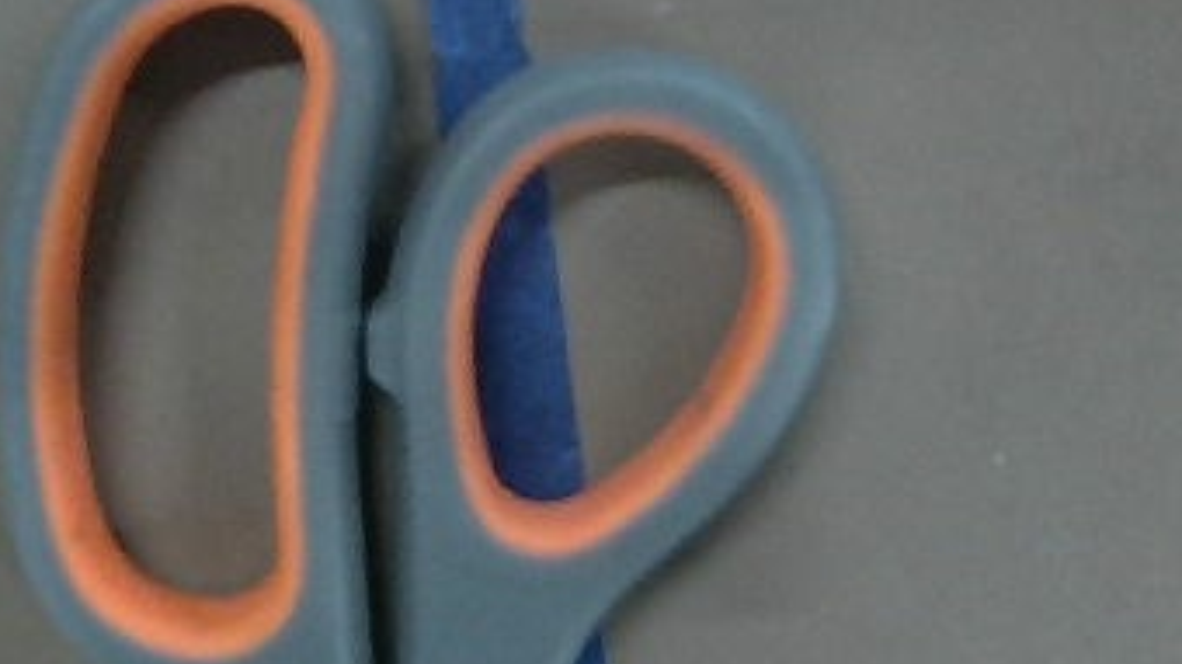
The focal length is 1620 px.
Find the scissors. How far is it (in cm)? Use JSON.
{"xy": [495, 578], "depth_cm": 15.4}
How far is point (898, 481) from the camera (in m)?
0.161
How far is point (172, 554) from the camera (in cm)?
16.0
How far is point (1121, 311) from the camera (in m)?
0.160
